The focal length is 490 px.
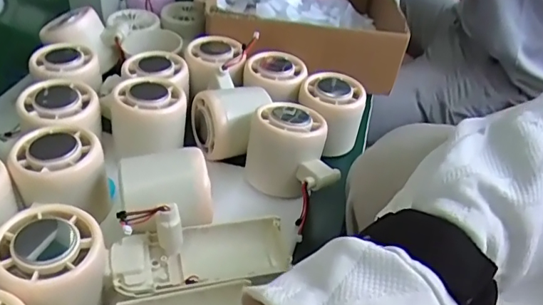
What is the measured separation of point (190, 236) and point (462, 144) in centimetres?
17.0

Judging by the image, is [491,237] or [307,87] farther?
[307,87]

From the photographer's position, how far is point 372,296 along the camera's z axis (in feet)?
0.579

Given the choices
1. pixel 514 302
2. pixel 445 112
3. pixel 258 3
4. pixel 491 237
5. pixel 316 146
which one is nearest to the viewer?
pixel 491 237

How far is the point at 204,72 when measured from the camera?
1.385ft

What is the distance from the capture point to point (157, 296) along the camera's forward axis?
0.271 meters

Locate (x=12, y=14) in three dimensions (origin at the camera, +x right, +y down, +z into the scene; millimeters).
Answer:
(-384, -205, 721)

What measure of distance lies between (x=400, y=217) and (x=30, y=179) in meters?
0.218

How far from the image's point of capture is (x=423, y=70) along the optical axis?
0.939 meters

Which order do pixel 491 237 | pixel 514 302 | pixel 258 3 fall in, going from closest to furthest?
1. pixel 491 237
2. pixel 514 302
3. pixel 258 3

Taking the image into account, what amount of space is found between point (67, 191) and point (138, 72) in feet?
0.454

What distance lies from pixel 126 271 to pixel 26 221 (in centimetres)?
6.0

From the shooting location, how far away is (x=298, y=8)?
536 mm

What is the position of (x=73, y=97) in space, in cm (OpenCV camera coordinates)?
(-14.5, -4.0, 35.6)

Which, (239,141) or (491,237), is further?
(239,141)

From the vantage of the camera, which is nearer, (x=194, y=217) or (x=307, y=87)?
(x=194, y=217)

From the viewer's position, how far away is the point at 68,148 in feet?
1.021

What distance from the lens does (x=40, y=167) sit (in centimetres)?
29.9

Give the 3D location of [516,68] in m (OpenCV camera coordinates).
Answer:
(0.429, -0.148, 0.853)

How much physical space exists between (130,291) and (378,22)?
0.448 metres

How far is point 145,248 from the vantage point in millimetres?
291

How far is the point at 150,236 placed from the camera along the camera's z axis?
0.299 meters

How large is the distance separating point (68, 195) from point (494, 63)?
78.2cm
